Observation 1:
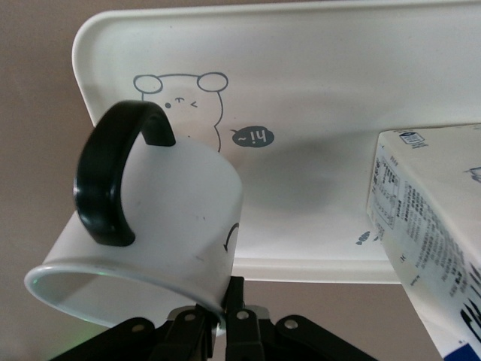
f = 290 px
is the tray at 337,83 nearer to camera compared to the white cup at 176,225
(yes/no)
No
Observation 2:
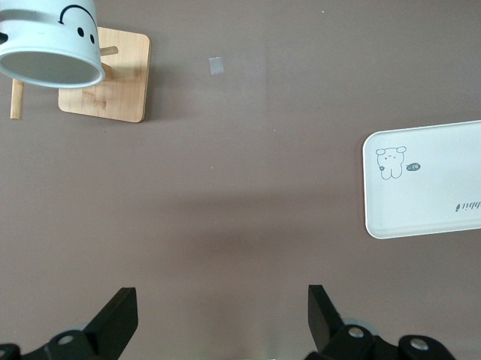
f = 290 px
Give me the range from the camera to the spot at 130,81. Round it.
54 cm
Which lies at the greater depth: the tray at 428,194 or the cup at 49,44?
The tray
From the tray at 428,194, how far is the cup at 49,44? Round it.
65 cm
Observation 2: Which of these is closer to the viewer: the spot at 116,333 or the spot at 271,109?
The spot at 116,333
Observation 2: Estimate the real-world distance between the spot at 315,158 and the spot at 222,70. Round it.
25 cm
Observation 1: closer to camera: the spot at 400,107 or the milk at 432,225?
The milk at 432,225
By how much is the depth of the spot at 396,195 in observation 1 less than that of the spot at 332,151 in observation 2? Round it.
40 cm
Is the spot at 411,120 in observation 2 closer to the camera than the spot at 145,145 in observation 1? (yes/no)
No
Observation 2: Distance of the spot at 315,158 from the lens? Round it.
57 cm
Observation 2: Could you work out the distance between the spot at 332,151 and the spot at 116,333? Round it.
52 cm
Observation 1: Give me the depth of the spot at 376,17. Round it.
15 cm
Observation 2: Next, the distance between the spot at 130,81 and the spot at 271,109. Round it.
27 cm
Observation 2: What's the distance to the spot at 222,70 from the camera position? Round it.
54 cm
